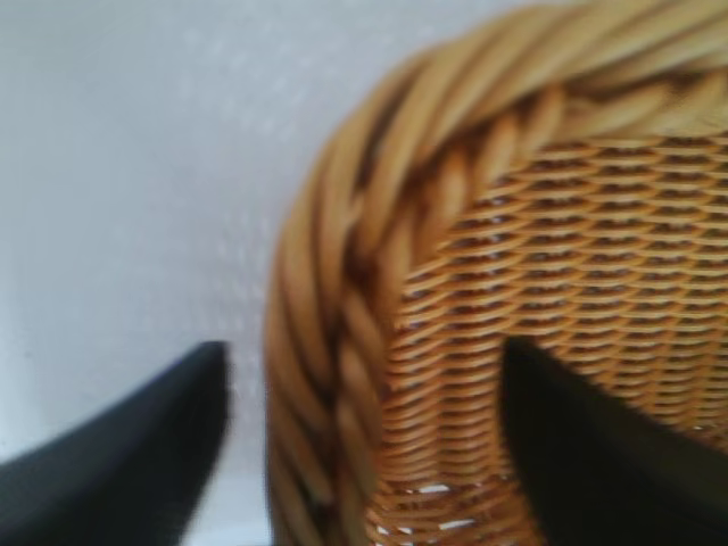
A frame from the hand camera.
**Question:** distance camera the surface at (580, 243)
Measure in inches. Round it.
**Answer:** ~7 in.

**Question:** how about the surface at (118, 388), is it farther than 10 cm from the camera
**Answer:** Yes.

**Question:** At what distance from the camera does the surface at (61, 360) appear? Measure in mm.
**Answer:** ~160 mm.

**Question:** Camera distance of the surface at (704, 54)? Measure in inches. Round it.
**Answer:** ~7 in.

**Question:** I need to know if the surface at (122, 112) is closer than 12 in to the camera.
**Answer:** Yes.

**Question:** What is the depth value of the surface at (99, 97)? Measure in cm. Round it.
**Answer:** ~14 cm.

